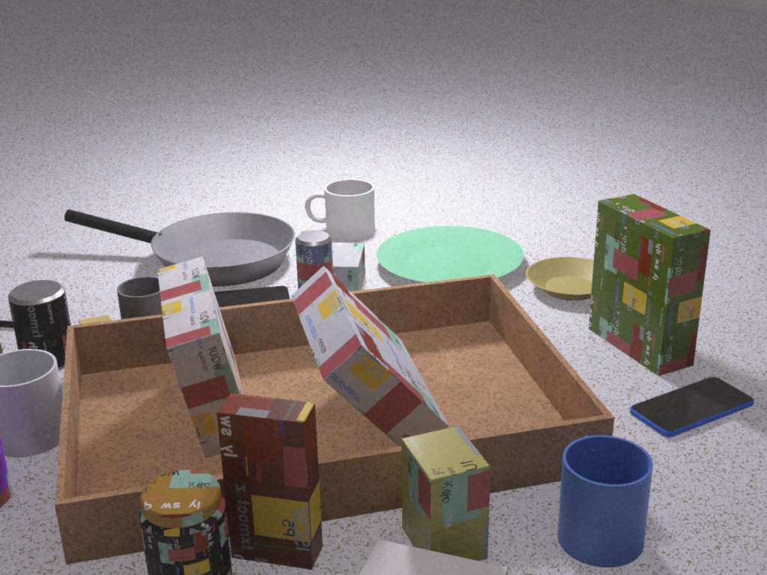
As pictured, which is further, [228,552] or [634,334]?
[634,334]

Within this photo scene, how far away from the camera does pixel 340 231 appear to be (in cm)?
181.1

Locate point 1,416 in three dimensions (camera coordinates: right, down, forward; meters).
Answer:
(-0.447, 0.151, 1.199)

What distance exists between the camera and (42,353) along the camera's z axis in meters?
1.256

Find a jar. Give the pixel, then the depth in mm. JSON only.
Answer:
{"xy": [185, 525], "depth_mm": 922}

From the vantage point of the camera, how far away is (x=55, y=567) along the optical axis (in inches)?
41.04

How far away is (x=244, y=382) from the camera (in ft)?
4.482

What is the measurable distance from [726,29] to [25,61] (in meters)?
2.260

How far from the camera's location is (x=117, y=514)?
1.037 metres

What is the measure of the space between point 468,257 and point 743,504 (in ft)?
2.352

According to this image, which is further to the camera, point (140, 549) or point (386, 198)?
point (386, 198)

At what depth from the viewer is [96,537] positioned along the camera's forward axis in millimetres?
1042

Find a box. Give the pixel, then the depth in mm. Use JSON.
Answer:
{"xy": [446, 494], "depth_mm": 988}

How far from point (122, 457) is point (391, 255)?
649 millimetres

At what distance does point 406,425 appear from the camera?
1.178 meters

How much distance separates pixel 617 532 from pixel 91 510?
0.524 meters

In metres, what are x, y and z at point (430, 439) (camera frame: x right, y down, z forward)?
(0.047, 0.154, 1.036)

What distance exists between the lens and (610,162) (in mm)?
2174

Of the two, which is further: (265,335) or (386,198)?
(386,198)
